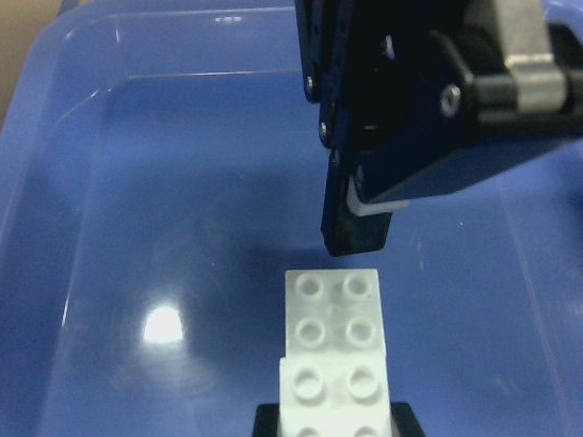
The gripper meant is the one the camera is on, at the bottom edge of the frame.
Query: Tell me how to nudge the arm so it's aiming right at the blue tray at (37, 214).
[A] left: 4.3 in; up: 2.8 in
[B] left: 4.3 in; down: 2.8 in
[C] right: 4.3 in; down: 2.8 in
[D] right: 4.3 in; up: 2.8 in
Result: [A] left: 4.3 in; up: 2.8 in
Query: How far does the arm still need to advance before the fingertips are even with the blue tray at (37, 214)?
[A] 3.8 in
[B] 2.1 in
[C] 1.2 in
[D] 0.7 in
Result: [C] 1.2 in
